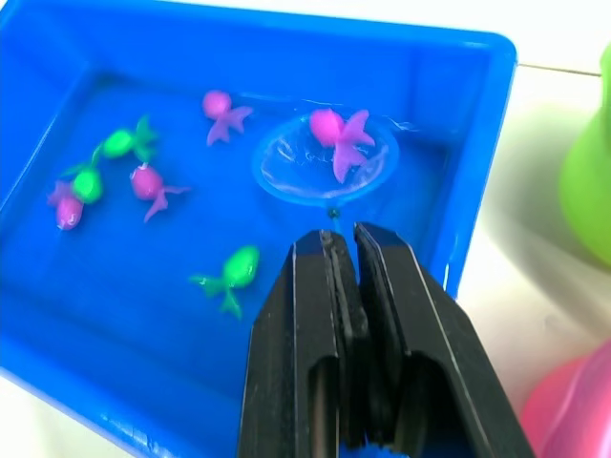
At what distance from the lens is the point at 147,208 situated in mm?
226

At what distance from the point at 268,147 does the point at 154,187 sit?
7.4 cm

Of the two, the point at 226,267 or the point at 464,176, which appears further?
the point at 226,267

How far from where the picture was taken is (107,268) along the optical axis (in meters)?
0.215

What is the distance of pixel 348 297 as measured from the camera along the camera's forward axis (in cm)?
6.7

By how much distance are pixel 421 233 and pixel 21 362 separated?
0.580 feet

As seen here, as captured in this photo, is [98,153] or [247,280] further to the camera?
[98,153]

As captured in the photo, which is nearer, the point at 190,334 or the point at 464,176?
the point at 464,176

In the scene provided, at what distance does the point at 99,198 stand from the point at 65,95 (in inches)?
3.50

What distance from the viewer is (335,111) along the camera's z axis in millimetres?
210

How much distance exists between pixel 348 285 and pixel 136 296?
170mm

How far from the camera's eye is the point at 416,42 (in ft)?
0.548

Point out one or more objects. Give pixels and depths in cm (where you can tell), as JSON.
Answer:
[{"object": "pink fish", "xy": [336, 133], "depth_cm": 19.8}, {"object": "net", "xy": [276, 185]}]

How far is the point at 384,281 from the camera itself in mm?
67

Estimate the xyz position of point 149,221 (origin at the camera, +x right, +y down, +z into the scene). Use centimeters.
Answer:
(-9.2, -0.1, 22.1)

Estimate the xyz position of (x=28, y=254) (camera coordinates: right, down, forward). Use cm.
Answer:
(-17.3, 1.9, 23.2)

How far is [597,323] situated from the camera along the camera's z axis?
6.84 inches

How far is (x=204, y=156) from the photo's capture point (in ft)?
0.758
